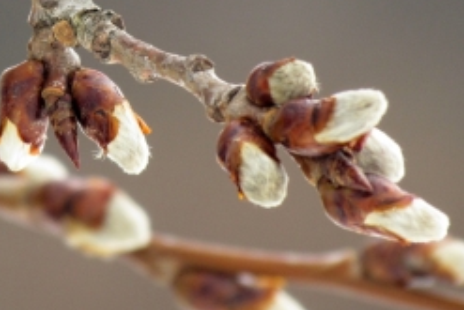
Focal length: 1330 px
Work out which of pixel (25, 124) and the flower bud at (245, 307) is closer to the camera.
pixel (25, 124)

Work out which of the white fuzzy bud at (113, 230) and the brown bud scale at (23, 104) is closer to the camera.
the brown bud scale

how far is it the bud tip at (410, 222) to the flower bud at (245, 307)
approx. 5.9 cm

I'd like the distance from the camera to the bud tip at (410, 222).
approx. 11.5 cm

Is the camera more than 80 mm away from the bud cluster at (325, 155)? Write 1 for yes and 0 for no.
1

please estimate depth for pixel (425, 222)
approx. 11.5 cm

